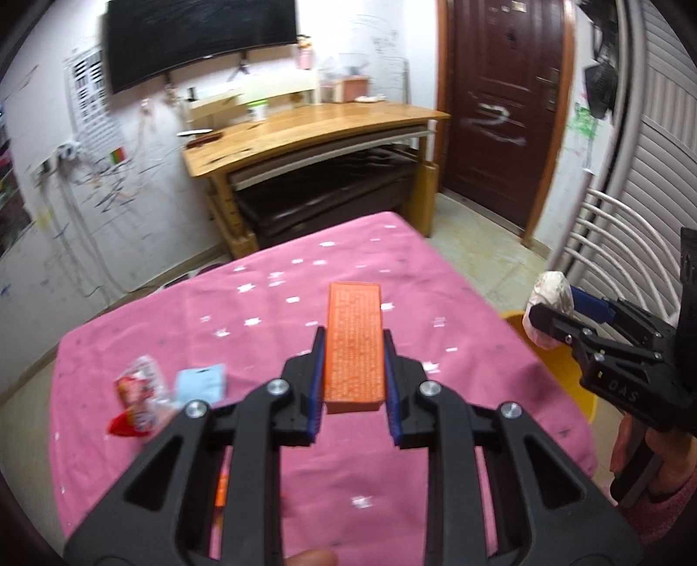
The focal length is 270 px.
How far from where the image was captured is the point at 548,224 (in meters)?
1.32

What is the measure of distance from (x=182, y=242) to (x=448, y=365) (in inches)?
61.18

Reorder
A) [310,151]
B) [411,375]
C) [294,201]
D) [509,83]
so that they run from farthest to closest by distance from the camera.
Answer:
[509,83] → [294,201] → [310,151] → [411,375]

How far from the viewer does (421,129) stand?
1092 mm

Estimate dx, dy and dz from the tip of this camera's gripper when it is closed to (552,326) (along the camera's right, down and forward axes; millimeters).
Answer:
(132, -1, 8)

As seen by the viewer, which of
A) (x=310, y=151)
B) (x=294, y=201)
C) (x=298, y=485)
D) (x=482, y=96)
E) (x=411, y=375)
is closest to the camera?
(x=411, y=375)

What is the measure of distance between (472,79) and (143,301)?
6.418 feet

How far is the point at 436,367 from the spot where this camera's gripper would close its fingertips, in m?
0.12

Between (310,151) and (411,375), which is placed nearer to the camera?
(411,375)

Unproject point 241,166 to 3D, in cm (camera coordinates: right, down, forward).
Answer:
(-35.3, -34.8, 75.9)

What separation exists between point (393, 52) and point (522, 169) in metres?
1.19

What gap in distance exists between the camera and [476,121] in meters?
1.44

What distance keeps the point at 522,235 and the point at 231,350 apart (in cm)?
186.5

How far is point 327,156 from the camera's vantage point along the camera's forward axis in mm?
876

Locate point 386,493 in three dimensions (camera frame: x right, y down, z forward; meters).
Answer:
(0.024, 0.155, 0.143)

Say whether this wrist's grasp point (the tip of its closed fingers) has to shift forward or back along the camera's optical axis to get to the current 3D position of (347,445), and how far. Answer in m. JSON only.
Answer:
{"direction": "forward", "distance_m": 0.042}

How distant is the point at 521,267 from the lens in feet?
4.53

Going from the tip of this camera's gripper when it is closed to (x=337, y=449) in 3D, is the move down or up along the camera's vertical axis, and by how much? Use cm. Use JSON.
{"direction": "down", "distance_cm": 9.5}

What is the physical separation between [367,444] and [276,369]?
0.10 m

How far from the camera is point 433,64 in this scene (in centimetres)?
135.9

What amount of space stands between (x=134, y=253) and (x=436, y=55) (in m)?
2.25

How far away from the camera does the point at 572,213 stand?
1.332ft

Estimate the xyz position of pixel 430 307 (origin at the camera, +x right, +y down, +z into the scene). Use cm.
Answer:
(7.9, 3.3, 26.4)

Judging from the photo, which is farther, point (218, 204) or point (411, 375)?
point (218, 204)

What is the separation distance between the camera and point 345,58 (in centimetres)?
122.1

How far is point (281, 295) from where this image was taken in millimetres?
284
